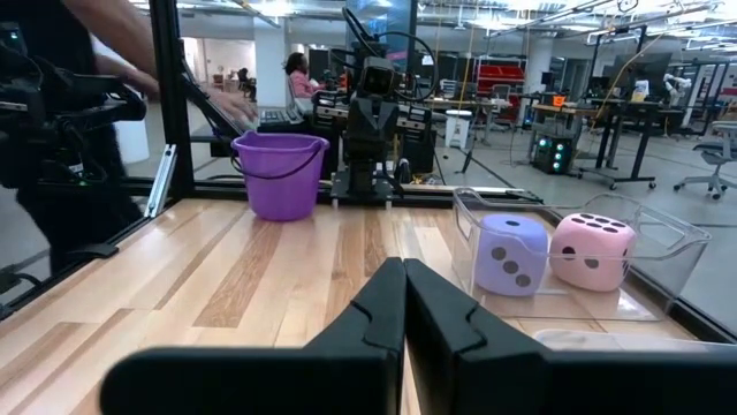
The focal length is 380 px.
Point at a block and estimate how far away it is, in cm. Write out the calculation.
Location: (510, 261)
Endpoints: (503, 295), (519, 215)
Span in pixels = sqrt((519 - 503)**2 + (295 - 215)**2) = 82 px
True span ~ 10.3 cm
Distance from the camera = focal length * true span / span in pixels = 380 * 10.3 / 82 = 47.7 cm
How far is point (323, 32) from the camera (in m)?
4.987
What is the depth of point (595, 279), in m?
0.470
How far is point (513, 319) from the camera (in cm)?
41.8
